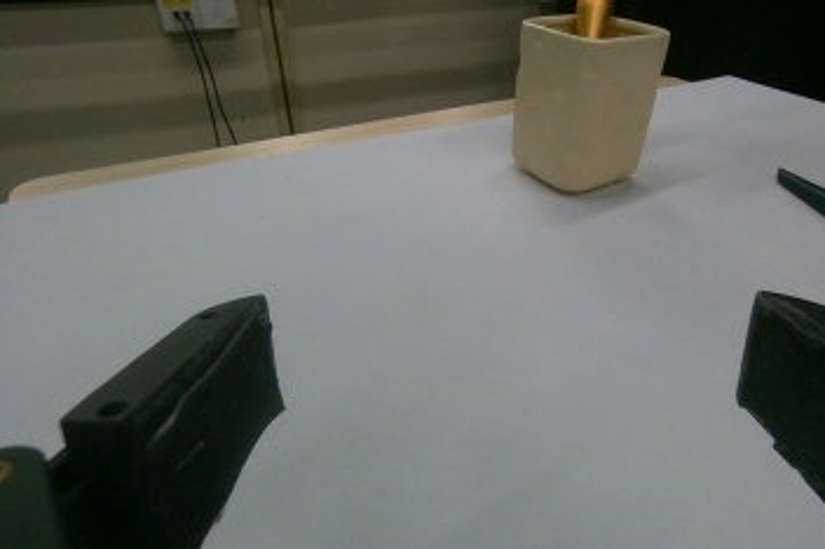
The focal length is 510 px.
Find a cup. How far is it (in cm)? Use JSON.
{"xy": [589, 99], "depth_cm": 32.9}
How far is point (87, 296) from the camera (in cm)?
27.0
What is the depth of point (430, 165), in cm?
41.4
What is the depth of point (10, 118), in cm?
112.1
